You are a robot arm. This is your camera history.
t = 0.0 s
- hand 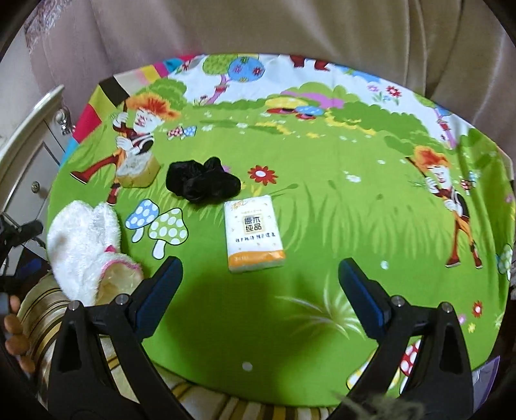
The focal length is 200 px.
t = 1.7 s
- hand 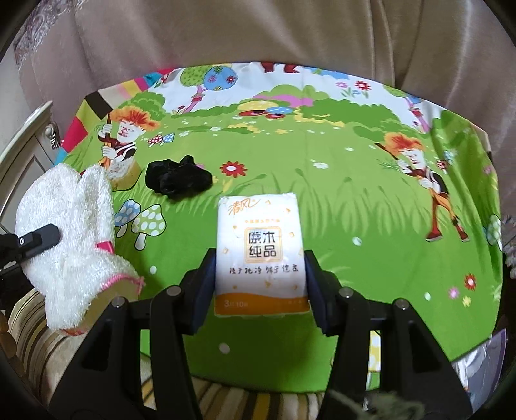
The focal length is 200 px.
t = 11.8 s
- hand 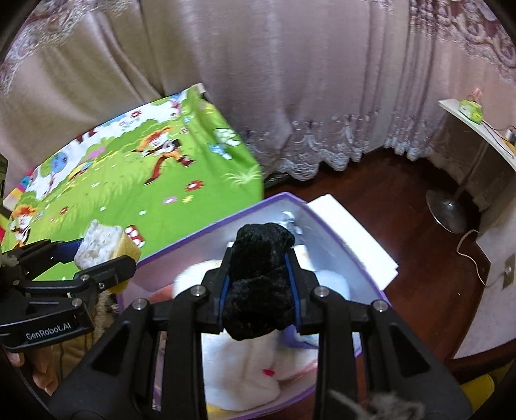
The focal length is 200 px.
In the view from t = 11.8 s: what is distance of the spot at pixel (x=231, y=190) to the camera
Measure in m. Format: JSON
{"result_m": 0.330}
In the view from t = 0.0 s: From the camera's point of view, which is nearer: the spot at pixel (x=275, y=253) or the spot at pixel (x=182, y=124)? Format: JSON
{"result": "spot at pixel (x=275, y=253)"}
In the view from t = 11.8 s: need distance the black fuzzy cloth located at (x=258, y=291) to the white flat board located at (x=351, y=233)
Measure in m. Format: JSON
{"result_m": 0.363}
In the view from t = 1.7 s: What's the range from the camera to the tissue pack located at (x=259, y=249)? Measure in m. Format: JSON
{"result_m": 0.105}
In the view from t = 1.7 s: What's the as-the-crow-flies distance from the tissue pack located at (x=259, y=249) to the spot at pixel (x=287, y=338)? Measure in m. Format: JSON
{"result_m": 0.108}
